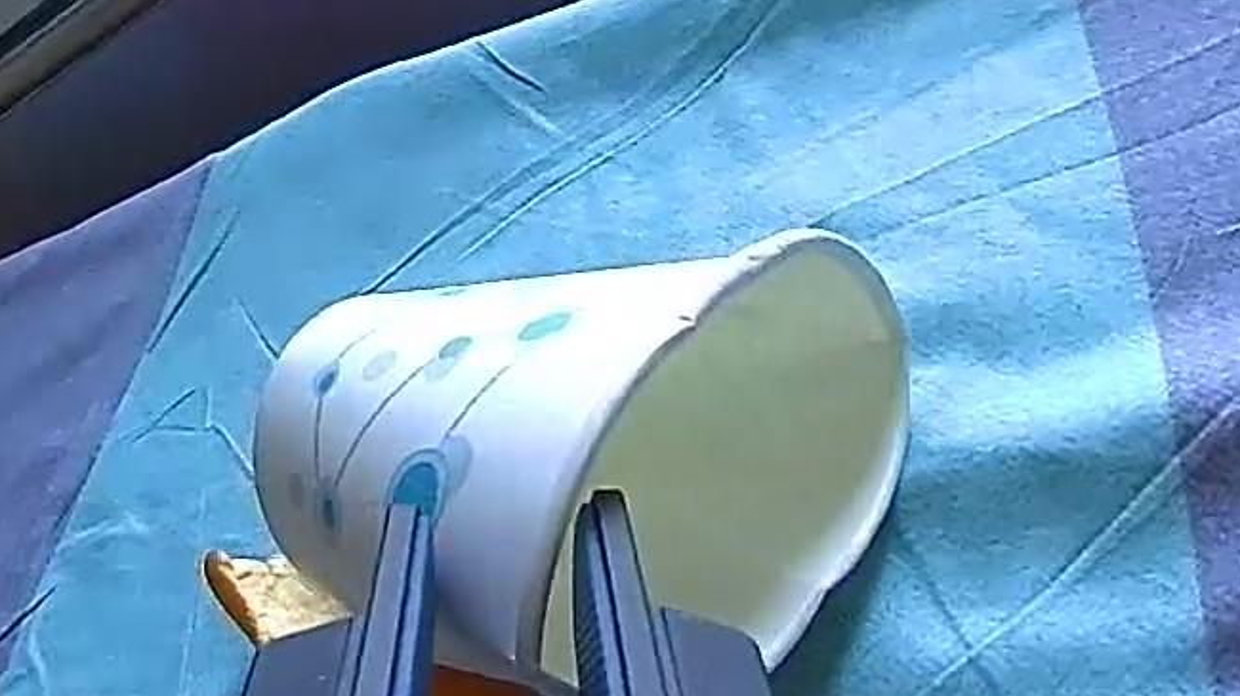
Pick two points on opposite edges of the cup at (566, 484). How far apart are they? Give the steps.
True size ≈ 9.1 cm
Opposite edges: (274, 528), (904, 434)
Size in the image = √((904 − 274)² + (528 − 434)²) = 637 px
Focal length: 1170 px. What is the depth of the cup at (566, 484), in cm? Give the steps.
Distance = focal length × true size / size in the image = 1170 × 9.1 / 637 = 16.7 cm
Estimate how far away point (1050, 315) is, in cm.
16.7
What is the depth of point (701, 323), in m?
0.13
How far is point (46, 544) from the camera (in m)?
0.28
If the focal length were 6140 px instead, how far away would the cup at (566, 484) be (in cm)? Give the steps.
Distance = focal length × true size / size in the image = 6140 × 9.1 / 637 = 87.7 cm
